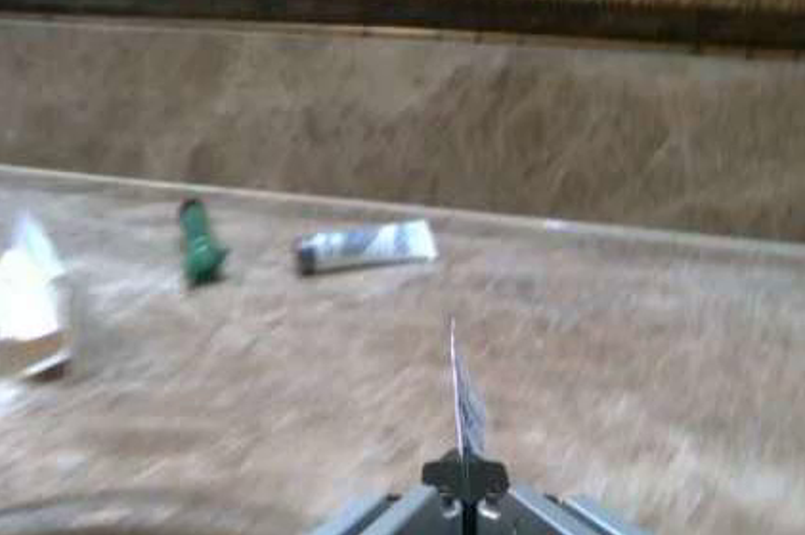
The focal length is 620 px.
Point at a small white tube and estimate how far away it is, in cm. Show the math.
Position in the image: (400, 243)
Edge pixels: (297, 255), (432, 239)
Apparent size = √((432 - 297)² + (255 - 239)²) = 136 px
Real size ≈ 11.5 cm
Depth = focal length · real size / apparent size = 620 · 11.5 / 136 = 52.4 cm
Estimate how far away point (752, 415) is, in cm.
35.1
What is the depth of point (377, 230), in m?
0.510
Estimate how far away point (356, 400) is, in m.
0.355
